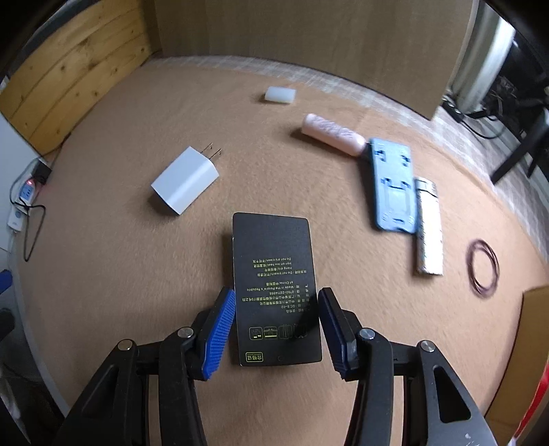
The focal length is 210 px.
1. Determine the additional camera distance of the surface at (277,349) over the surface at (160,348).
A: 4.9 centimeters
B: 1.2 centimeters
C: 10.2 centimeters
D: 2.4 centimeters
A
2. Taking depth into account, what's the distance between the surface at (175,282) and the surface at (98,297)?
A: 18.1 centimeters
B: 9.9 centimeters
B
3. Compared with the surface at (336,272), is the surface at (335,144) farther from the camera?
A: Yes
B: No
A
4. From the camera, how far is the surface at (193,267)?
A: 14.8 centimeters
B: 7.3 centimeters
C: 3.6 centimeters
D: 1.8 centimeters
A
